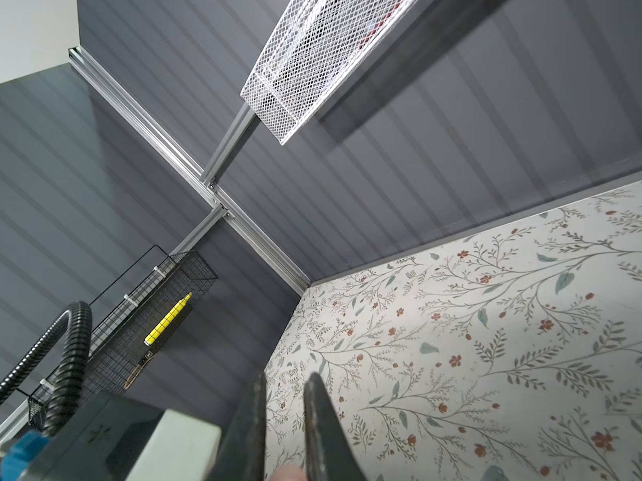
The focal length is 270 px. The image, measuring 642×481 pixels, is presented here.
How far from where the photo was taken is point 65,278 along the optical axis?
0.54m

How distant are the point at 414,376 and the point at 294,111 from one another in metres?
0.41

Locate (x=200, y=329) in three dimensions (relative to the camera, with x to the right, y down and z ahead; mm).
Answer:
(-327, 225, 700)

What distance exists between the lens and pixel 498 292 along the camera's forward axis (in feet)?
1.38

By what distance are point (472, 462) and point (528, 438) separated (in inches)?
2.27

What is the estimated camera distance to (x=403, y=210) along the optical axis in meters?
0.62

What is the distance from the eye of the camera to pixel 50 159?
582 mm

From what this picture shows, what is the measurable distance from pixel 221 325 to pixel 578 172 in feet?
2.59

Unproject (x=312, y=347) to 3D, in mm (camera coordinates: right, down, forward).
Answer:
(-25, 236, 647)

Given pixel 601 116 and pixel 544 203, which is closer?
pixel 601 116

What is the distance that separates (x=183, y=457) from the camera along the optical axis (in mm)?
77

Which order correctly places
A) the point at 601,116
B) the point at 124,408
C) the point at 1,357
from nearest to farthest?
1. the point at 124,408
2. the point at 601,116
3. the point at 1,357

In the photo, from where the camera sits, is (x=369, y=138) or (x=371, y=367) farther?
(x=369, y=138)

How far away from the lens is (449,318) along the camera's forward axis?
445 millimetres

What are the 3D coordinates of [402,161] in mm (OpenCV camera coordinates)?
(154, -143, 548)

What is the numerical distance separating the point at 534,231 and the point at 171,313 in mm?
646

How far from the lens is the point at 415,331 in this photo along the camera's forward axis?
47.0 centimetres

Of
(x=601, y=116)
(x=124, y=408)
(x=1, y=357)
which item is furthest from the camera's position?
(x=1, y=357)

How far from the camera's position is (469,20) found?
385 millimetres

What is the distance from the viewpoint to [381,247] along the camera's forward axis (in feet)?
2.35

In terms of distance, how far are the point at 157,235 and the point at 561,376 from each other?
801mm

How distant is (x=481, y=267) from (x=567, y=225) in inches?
4.48

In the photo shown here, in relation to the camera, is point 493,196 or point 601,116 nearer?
point 601,116
